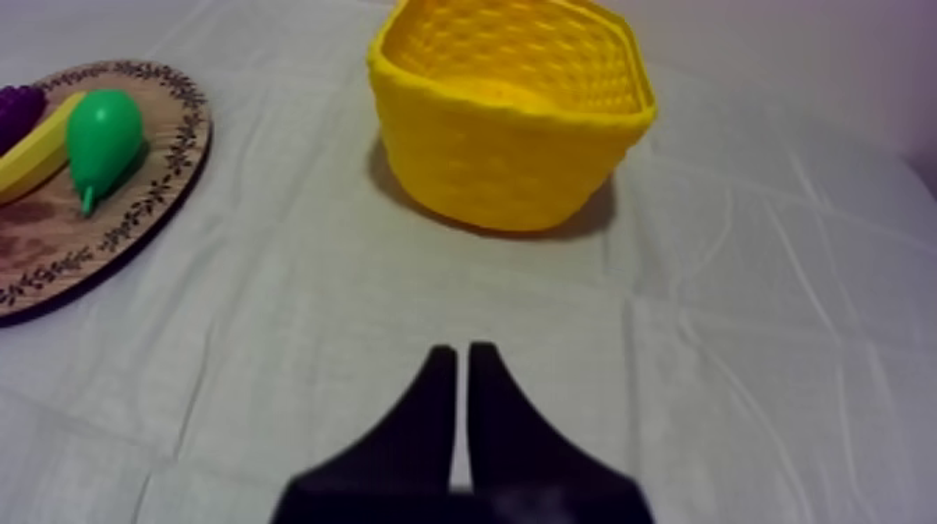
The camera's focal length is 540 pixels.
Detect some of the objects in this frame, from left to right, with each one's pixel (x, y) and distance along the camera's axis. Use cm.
1. yellow toy banana: [38, 156], 30.3 cm
2. round wooden tray: [50, 254], 27.6 cm
3. green toy pear: [105, 131], 30.0 cm
4. yellow basket: [501, 114], 28.1 cm

